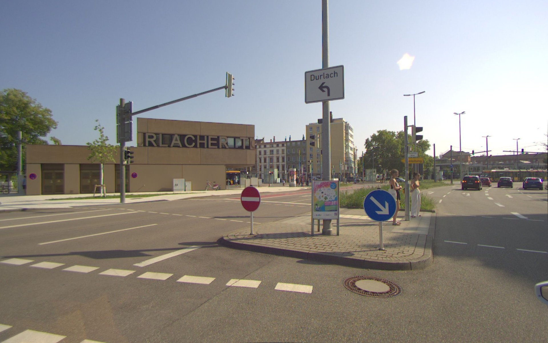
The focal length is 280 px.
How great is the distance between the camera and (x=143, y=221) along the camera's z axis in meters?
8.83

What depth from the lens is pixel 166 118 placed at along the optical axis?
30.4 meters

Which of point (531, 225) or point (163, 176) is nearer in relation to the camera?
point (531, 225)

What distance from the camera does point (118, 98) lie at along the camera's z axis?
680 inches

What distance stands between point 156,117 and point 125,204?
18018 millimetres

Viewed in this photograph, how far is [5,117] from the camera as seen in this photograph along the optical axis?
202 ft

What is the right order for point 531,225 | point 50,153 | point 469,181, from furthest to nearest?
point 469,181
point 50,153
point 531,225

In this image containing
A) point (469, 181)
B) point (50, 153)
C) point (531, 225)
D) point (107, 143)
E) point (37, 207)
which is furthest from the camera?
point (469, 181)

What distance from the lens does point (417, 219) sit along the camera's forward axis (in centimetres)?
966

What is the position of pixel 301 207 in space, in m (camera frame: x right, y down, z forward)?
(1.18, 1.52, 12.94)

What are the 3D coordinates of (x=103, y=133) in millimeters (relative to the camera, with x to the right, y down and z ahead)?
(-13426, -2956, 21881)

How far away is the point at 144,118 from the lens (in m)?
29.5

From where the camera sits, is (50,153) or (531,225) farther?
(50,153)

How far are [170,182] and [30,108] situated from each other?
50.6 m

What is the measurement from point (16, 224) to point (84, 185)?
2264 cm

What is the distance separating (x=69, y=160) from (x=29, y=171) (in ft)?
10.5

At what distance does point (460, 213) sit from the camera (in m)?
11.3

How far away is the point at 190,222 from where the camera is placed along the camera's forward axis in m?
8.88

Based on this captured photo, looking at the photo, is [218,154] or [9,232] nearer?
[9,232]

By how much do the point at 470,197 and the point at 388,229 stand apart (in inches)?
611

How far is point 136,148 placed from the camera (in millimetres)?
29233

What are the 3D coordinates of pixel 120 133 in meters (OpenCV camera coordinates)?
(-9.57, -2.37, 17.25)

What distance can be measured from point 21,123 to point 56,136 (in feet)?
21.8
